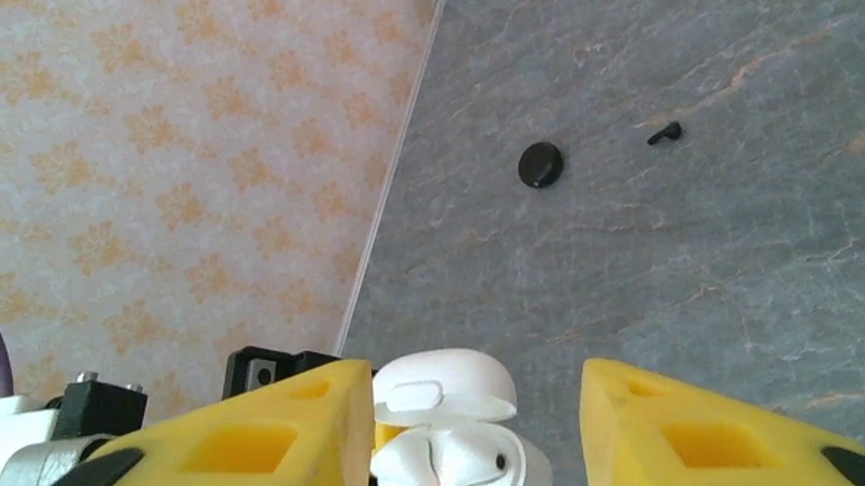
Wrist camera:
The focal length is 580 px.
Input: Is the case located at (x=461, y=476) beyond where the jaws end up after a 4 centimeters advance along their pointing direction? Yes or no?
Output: No
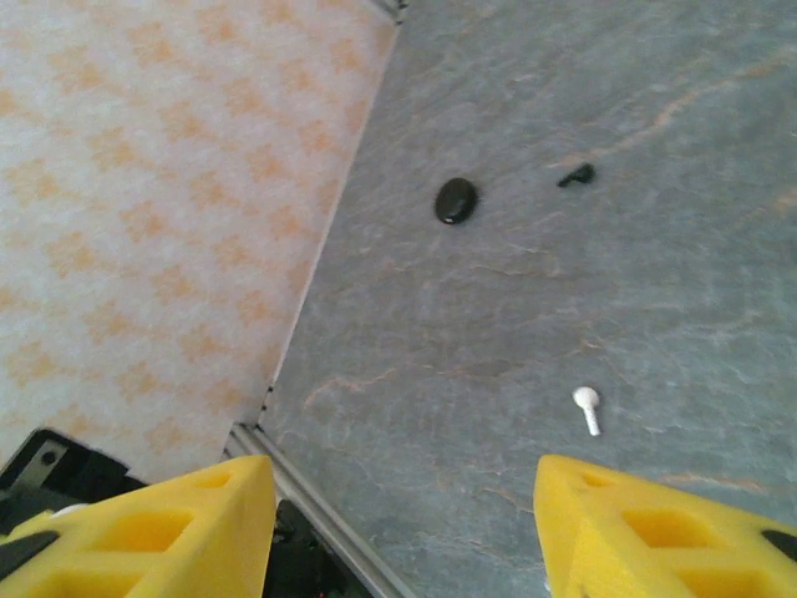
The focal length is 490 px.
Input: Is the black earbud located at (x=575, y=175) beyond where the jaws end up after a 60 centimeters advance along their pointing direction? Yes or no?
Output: No
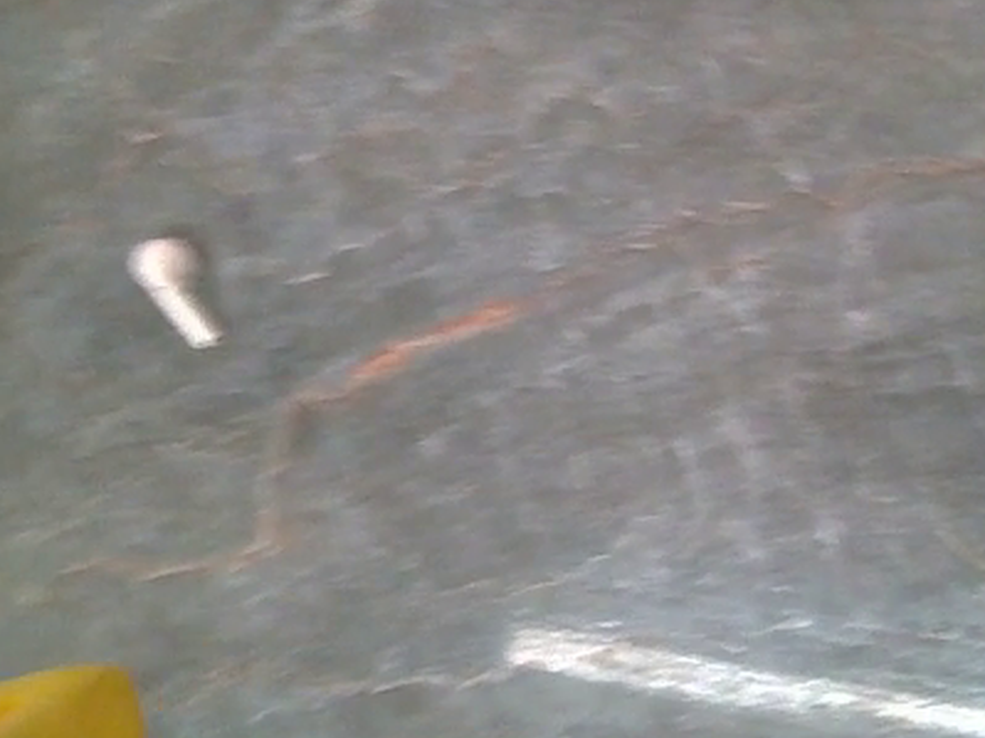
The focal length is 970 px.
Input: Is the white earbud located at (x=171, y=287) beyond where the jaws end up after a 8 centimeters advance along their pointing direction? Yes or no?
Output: Yes
